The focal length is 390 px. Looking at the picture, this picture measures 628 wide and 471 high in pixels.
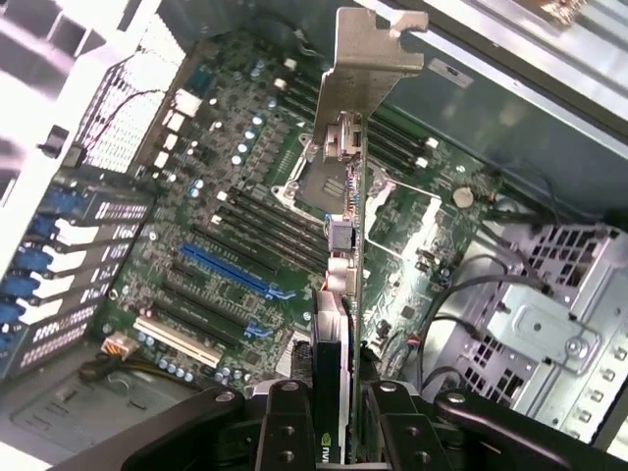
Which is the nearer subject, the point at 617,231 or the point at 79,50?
the point at 617,231

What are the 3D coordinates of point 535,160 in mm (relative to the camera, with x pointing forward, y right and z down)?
(308, 178, -64)

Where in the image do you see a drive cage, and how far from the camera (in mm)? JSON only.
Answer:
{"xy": [549, 313], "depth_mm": 299}

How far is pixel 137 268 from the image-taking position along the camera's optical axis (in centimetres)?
36.7

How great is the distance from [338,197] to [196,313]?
175 millimetres

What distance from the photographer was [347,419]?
0.122 meters

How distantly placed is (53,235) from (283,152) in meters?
0.198

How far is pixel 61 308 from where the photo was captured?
29.4 cm

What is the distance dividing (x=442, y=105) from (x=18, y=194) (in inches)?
11.62

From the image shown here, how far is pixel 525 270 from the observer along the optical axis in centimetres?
37.6

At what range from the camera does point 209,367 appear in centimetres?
36.9

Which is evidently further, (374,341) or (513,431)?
(374,341)

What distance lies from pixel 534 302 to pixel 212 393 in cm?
28.1

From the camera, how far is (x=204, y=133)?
1.181ft

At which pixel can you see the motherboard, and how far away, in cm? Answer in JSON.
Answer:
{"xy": [236, 196], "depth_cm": 36.1}

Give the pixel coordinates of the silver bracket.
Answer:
(357, 78)

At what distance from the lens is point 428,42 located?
217 millimetres

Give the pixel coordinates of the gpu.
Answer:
(342, 255)

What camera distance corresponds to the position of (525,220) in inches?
15.26

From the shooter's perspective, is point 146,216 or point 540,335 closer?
point 540,335

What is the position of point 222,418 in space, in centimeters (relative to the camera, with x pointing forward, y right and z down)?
(9.2, -2.2, 4.3)
